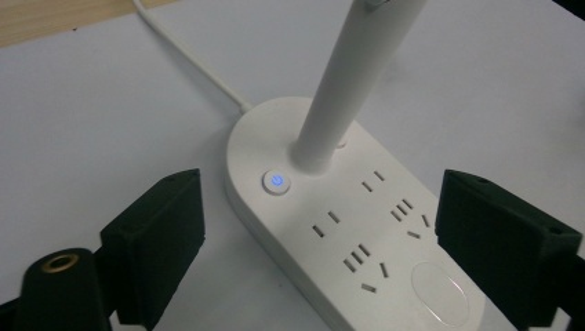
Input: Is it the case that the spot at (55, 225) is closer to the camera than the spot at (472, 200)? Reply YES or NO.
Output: NO
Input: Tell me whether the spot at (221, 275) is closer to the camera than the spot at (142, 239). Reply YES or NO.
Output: NO
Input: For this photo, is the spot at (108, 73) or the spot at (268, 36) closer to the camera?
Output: The spot at (108, 73)
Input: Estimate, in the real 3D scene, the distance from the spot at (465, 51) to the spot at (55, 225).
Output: 40.6 centimeters
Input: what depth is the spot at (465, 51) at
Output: 33.8 centimeters
